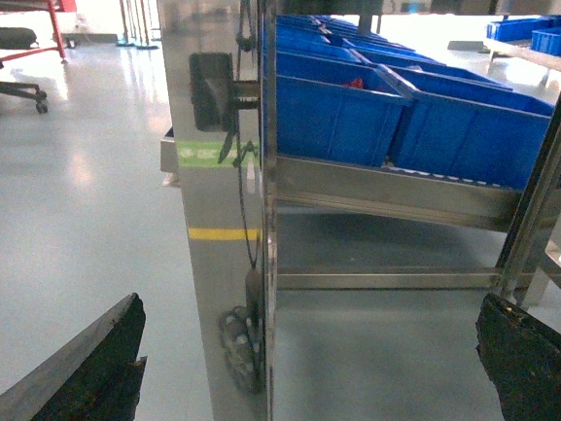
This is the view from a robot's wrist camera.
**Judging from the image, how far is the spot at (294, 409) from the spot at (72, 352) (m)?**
0.689 m.

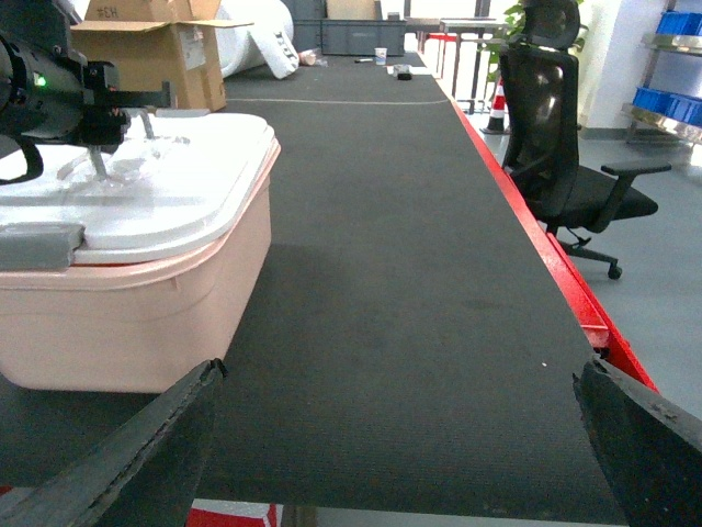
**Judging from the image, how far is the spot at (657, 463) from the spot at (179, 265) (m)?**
0.269 m.

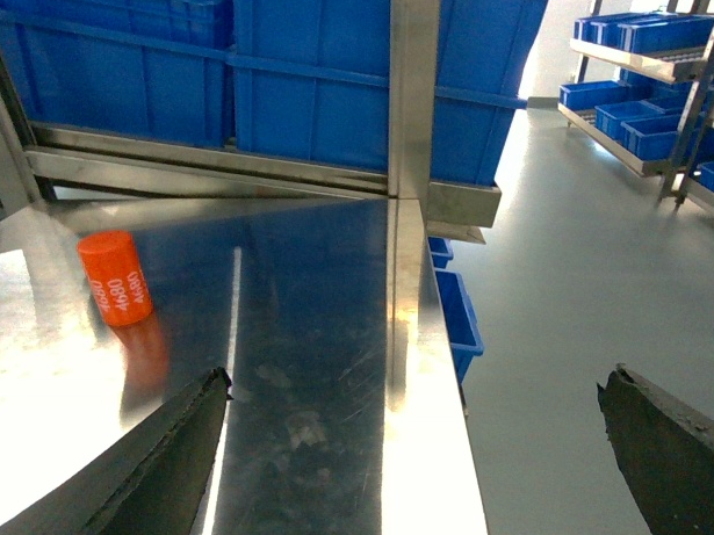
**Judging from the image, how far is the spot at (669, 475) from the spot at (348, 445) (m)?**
0.279 m.

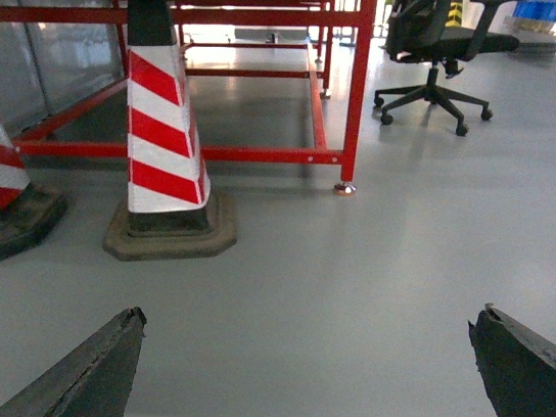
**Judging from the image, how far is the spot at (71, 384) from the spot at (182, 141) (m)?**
1.029 m.

